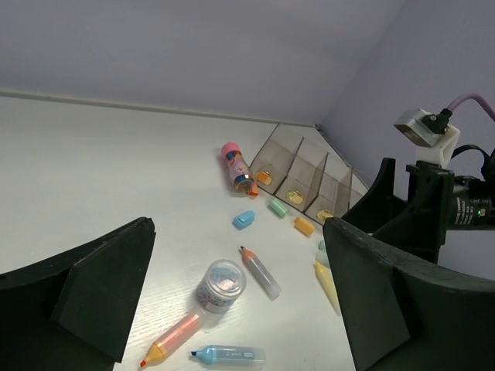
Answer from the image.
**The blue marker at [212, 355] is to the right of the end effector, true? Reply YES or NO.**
NO

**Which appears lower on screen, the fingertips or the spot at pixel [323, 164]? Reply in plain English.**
The fingertips are lower in the picture.

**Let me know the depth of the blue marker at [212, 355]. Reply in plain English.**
0.387 m.

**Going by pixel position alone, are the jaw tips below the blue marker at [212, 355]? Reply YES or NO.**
NO.

